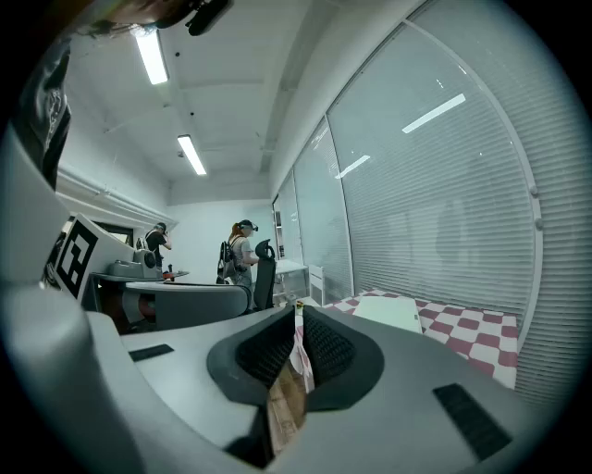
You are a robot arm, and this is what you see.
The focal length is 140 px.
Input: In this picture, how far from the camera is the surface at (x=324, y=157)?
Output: 1338 millimetres
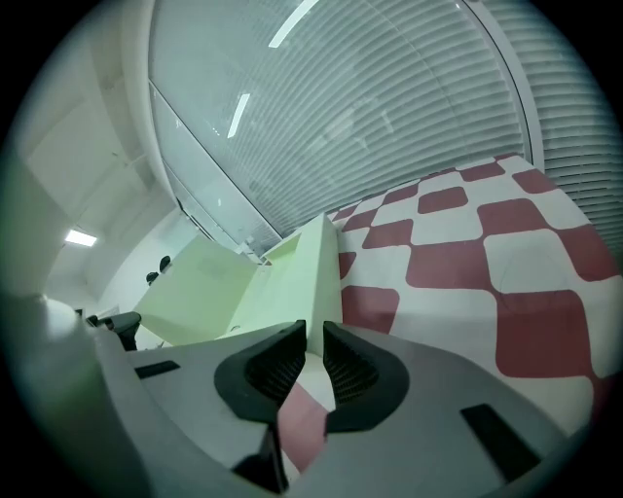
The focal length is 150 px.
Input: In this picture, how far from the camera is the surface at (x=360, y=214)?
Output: 357 millimetres
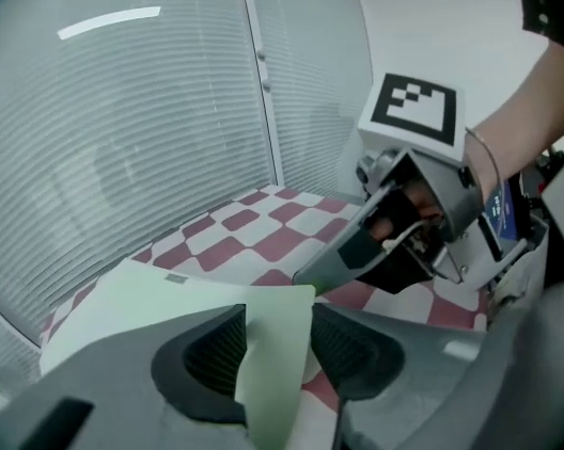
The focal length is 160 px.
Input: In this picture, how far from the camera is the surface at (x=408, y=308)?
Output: 152 millimetres
